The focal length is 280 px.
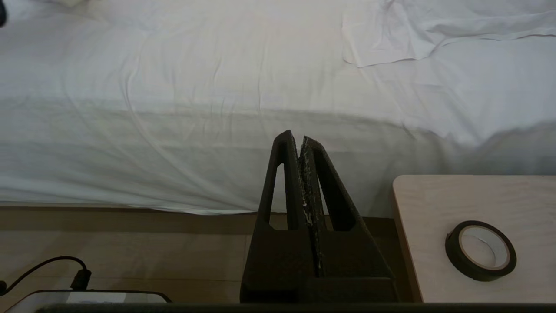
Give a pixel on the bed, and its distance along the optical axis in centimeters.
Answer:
[173,143], 39.0 centimeters

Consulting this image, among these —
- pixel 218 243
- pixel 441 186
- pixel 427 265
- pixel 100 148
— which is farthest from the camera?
pixel 218 243

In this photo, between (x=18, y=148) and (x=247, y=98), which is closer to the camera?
(x=247, y=98)

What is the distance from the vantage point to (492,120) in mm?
354

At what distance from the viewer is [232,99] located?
36.0cm

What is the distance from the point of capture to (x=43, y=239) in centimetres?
80.2

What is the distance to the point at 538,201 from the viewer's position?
330 millimetres

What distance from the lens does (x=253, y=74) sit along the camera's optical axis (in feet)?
1.214

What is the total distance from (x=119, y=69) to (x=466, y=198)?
0.476 m

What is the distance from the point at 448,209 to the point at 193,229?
0.651m

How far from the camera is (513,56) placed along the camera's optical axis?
0.372 m

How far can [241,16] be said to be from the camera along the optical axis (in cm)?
44.6

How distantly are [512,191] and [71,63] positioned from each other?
0.596m

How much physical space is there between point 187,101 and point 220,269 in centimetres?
50.9

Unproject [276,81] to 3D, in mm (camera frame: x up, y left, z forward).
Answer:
(96, 2, 363)

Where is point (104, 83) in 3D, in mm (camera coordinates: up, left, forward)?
(98, 232, 375)

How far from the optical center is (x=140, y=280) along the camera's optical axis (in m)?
0.717

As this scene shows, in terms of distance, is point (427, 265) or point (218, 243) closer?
point (427, 265)
